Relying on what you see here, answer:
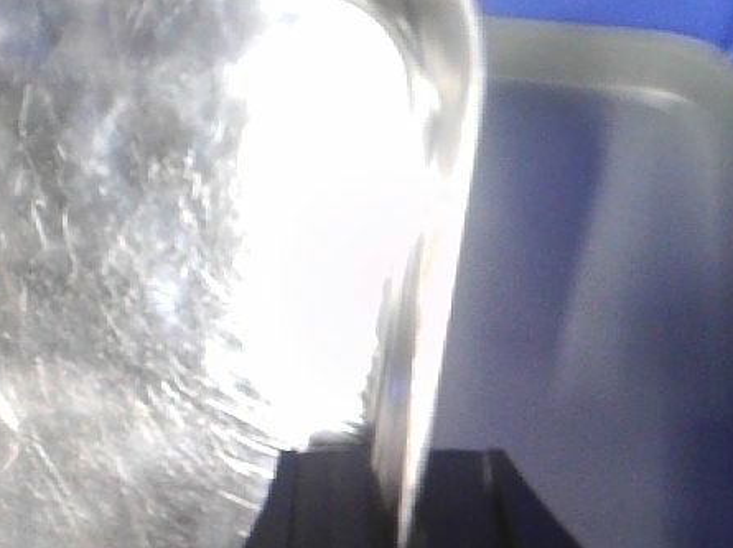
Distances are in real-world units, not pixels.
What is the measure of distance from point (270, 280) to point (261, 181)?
0.070ft

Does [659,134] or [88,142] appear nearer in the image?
[88,142]

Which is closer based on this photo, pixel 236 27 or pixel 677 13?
pixel 236 27

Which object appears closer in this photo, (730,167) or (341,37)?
(341,37)

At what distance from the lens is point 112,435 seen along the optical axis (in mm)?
160

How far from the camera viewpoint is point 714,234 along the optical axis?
0.214m

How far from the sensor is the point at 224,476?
155mm

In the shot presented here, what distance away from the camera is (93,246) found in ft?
0.564

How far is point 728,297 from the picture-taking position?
20.3 centimetres

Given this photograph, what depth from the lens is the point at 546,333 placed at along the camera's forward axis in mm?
212

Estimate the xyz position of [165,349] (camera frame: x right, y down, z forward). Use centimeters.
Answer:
(-4.0, 1.5, 16.4)

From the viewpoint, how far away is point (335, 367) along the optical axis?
0.514 feet

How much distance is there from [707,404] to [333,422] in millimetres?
98

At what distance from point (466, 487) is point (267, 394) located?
69mm

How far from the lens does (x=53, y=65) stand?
177mm

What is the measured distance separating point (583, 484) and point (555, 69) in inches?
4.98

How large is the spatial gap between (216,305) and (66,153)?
0.048 meters

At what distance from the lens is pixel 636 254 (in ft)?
0.702

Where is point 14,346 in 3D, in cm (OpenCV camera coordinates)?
(-7.2, 1.5, 16.8)

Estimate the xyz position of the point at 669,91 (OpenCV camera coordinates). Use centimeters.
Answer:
(9.0, -5.5, 24.2)
